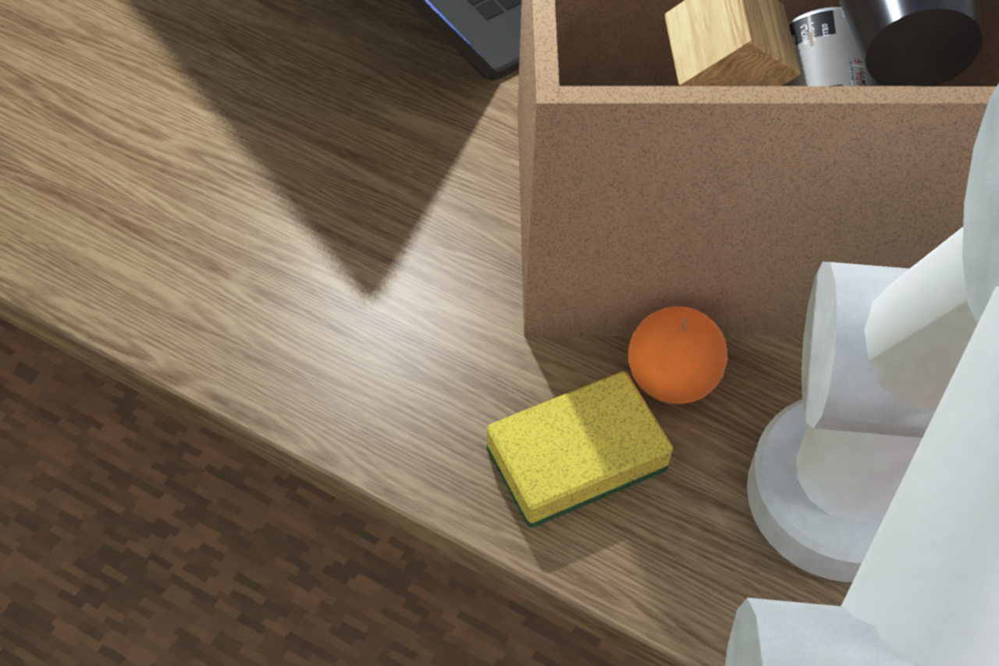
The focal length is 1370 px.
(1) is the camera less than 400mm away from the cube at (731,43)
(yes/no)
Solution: no
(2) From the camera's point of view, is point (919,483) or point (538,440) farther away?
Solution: point (538,440)
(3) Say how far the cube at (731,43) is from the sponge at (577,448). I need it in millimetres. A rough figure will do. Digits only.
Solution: 256
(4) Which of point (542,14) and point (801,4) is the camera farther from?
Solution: point (801,4)
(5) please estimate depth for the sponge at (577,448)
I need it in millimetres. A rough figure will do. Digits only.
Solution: 821
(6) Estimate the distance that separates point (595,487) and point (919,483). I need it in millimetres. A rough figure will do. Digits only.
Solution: 422
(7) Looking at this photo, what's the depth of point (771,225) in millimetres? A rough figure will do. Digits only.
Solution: 805
